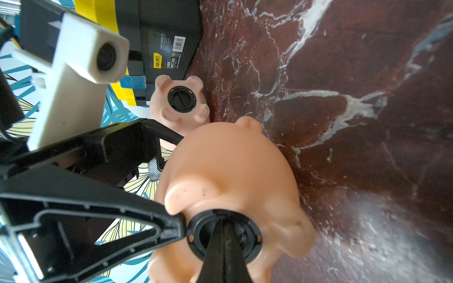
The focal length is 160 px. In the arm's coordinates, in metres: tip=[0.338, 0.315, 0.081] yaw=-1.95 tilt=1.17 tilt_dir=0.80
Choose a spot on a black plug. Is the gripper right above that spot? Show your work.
Black plug: pixel (196, 235)
Spot straight below the gripper: (223, 230)
Error right in the picture: about 0.001 m
Error up in the picture: about 0.002 m
Picture right, in the arm's axes = (cos(yaw), sin(yaw)) = (cos(-1.95), sin(-1.95)) = (-0.370, -0.929)
Picture up, in the arm's axes = (-sin(yaw), cos(yaw)) = (0.929, -0.370)
Move = error right * picture right + error up * picture up = 0.001 * (-0.370, -0.929) + 0.002 * (0.929, -0.370) = (0.001, -0.002) m
Target = tip + move = (0.338, 0.315) + (0.001, -0.002) = (0.339, 0.313) m
Distance to move = sqrt(0.001^2 + (-0.002)^2) = 0.002 m
Lined up (within 0.02 m)? 0.002 < 0.02, so yes
